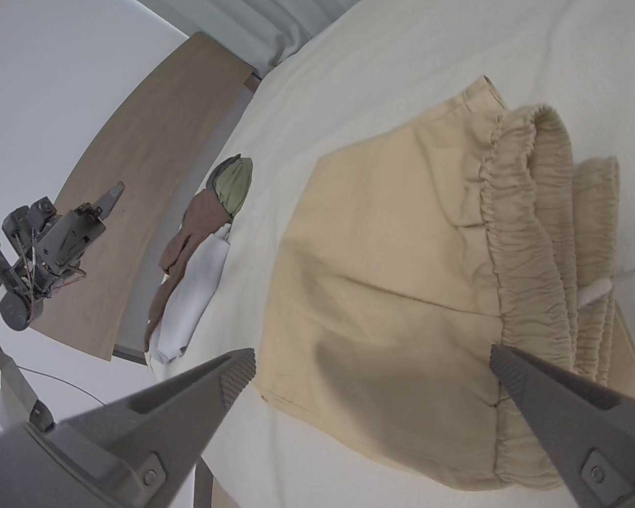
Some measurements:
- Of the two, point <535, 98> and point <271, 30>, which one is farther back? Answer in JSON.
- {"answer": "point <271, 30>"}
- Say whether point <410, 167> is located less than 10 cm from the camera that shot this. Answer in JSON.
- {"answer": false}
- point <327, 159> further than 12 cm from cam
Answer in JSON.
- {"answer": true}
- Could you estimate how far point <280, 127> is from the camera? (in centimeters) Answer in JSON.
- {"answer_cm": 55.9}
